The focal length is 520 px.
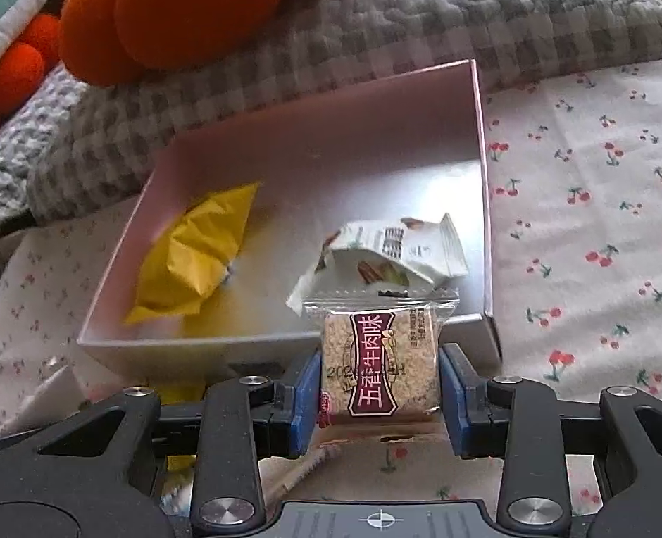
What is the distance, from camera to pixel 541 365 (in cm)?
23.3

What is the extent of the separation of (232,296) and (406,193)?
0.435 feet

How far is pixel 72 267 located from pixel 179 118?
175 mm

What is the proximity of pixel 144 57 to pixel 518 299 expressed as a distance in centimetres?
34.4

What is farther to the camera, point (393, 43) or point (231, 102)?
point (231, 102)

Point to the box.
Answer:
(483, 196)

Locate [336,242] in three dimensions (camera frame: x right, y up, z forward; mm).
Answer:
(3, 13, 262)

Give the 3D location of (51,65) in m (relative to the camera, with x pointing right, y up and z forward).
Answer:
(-0.465, 0.318, 0.725)

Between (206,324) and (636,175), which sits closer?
(636,175)

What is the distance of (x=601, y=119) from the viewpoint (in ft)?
1.005

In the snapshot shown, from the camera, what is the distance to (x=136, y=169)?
46.5 cm

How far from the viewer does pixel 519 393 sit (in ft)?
0.293

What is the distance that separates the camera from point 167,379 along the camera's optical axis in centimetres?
31.8

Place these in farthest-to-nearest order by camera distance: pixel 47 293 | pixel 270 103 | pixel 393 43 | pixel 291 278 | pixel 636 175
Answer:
1. pixel 47 293
2. pixel 270 103
3. pixel 393 43
4. pixel 291 278
5. pixel 636 175

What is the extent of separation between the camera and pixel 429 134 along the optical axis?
1.172 ft

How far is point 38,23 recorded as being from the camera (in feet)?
2.303

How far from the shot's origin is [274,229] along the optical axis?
0.365 m

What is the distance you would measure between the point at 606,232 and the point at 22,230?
0.569 metres
